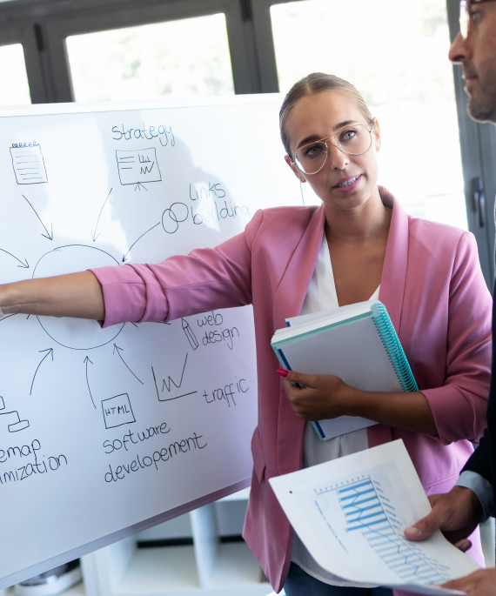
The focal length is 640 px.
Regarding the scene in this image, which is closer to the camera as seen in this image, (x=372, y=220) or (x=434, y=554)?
(x=434, y=554)

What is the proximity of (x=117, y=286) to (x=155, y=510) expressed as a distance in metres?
0.56

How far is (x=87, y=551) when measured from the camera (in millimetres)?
1410

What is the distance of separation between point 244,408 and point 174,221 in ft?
1.69

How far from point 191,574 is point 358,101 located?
199 centimetres

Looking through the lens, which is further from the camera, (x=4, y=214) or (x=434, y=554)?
(x=4, y=214)

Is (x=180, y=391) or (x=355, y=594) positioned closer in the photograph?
(x=355, y=594)

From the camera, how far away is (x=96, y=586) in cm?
247

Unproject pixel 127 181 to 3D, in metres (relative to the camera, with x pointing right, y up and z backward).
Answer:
(-0.28, 0.27, -1.50)

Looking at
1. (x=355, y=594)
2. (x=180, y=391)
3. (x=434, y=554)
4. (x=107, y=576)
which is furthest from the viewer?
(x=107, y=576)

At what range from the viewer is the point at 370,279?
1.29m

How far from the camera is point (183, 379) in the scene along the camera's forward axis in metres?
1.56

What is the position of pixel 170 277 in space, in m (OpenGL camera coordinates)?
(-0.16, 0.04, -1.35)

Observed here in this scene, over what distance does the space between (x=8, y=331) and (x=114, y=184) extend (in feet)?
1.37

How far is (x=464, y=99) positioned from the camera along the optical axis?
2.52 m

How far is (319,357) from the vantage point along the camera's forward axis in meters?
1.21

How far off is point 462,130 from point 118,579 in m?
2.24

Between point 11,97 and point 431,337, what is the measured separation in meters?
2.19

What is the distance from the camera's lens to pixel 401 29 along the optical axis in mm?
2553

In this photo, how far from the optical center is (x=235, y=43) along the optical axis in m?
2.56

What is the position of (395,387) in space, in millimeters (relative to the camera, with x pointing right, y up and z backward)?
(284, -173, -1232)

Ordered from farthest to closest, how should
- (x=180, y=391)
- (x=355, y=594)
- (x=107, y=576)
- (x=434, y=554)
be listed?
1. (x=107, y=576)
2. (x=180, y=391)
3. (x=355, y=594)
4. (x=434, y=554)

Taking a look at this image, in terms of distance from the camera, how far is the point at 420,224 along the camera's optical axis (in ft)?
4.28
